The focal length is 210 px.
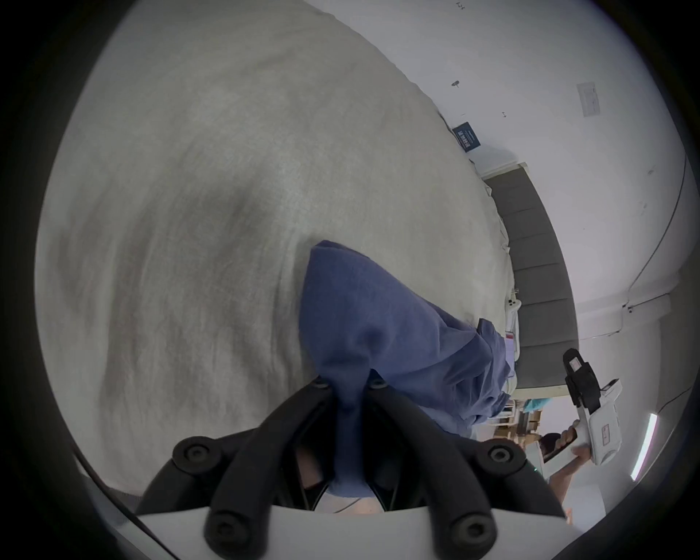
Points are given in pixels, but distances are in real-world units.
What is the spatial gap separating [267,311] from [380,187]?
14.6 cm

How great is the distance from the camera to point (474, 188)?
569 mm

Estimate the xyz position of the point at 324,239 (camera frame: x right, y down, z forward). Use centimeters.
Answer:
(-1.6, -2.5, 12.3)

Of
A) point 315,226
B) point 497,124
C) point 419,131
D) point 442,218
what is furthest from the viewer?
point 497,124

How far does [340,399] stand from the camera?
87 millimetres

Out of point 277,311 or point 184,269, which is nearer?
point 184,269

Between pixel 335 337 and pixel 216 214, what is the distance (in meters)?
0.084

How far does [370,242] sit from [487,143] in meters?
1.269

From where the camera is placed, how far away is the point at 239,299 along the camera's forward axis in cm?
8.4

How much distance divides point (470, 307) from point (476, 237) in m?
0.197

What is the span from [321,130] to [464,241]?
31.3cm

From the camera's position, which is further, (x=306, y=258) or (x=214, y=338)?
(x=306, y=258)

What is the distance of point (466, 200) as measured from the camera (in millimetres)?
423

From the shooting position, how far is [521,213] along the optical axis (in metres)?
0.744

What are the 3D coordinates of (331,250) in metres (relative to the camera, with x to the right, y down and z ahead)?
(-0.011, -0.016, 0.110)

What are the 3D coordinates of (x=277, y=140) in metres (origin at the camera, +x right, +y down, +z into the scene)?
(-0.046, -0.089, 0.107)

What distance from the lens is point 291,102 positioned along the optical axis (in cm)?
11.6

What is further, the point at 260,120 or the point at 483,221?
the point at 483,221

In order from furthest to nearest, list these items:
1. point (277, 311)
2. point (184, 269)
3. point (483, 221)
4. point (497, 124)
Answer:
point (497, 124) > point (483, 221) > point (277, 311) > point (184, 269)

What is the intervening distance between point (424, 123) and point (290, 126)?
413 millimetres

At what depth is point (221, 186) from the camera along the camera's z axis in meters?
0.082

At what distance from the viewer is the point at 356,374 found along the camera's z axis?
95 millimetres

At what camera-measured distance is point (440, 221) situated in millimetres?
266
